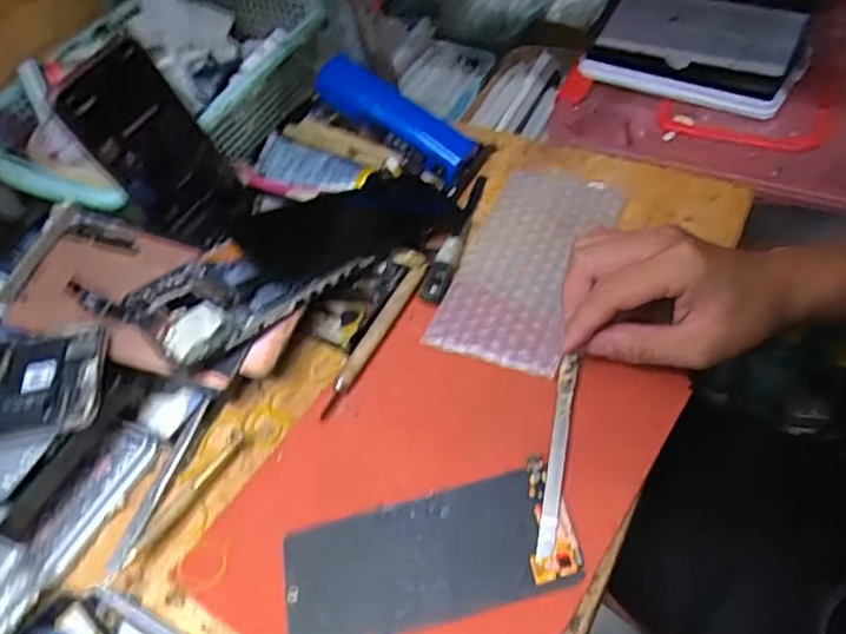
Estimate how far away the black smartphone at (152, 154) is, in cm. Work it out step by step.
Edge pixels: (85, 62), (225, 238)
True size parallel to the image plane ≈ 15.7 cm
Size in pixels = √((225 - 85)² + (238 - 62)²) = 225 px
Focal length ≈ 700 px
Depth = focal length · true size / size in pixels = 700 · 15.7 / 225 = 48.8 cm
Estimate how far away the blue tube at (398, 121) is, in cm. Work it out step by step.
Edge pixels: (318, 70), (468, 167)
True size parallel to the image plane ≈ 13.8 cm
Size in pixels = √((468 - 318)² + (167 - 70)²) = 179 px
Depth = focal length · true size / size in pixels = 700 · 13.8 / 179 = 54.0 cm
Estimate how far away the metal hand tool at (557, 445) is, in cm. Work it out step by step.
Edge pixels: (570, 355), (544, 561)
True size parallel to the image plane ≈ 12.0 cm
Size in pixels = √((570 - 544)² + (561 - 355)²) = 208 px
Depth = focal length · true size / size in pixels = 700 · 12.0 / 208 = 40.4 cm
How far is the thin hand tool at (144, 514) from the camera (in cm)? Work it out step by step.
Edge pixels: (237, 431), (105, 585)
True size parallel to the image plane ≈ 12.2 cm
Size in pixels = √((237 - 105)² + (585 - 431)²) = 203 px
Depth = focal length · true size / size in pixels = 700 · 12.2 / 203 = 42.1 cm
